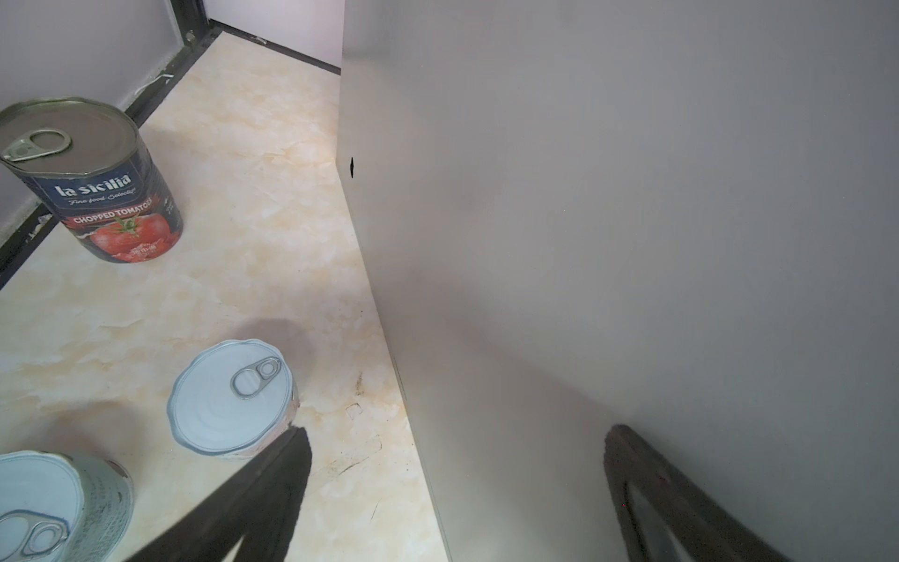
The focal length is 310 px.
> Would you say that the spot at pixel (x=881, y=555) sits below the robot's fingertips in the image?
Yes.
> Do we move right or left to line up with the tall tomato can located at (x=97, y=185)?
Left.
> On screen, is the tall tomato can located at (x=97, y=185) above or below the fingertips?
Above.
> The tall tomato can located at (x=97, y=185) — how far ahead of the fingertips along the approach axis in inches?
6.5 inches.
